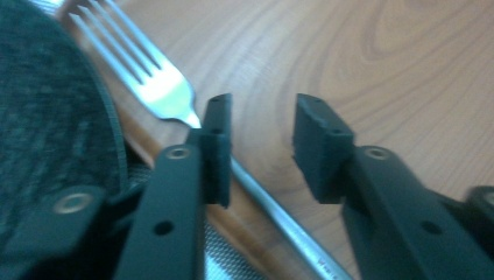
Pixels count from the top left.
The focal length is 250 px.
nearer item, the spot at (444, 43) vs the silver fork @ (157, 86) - the silver fork @ (157, 86)
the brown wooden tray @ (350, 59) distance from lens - 14.2cm
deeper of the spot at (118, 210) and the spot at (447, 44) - the spot at (447, 44)
